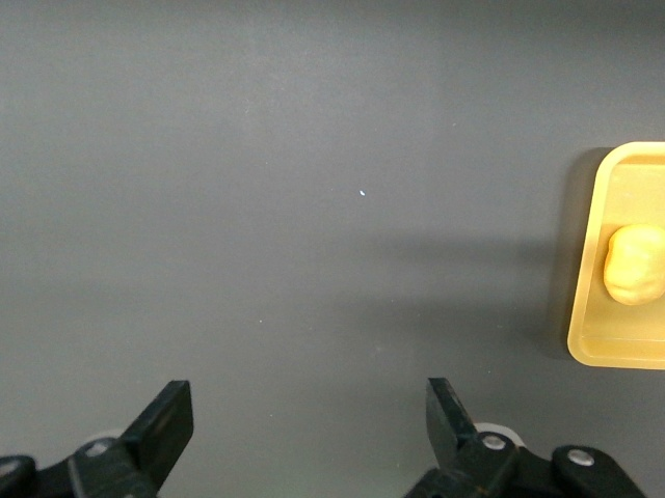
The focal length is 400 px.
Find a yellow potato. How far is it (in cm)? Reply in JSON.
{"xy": [634, 275], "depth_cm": 43.1}
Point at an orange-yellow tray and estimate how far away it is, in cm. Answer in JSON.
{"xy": [610, 334], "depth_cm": 49.9}
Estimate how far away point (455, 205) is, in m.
0.48
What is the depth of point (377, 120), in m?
0.46
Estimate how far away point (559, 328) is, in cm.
50.6
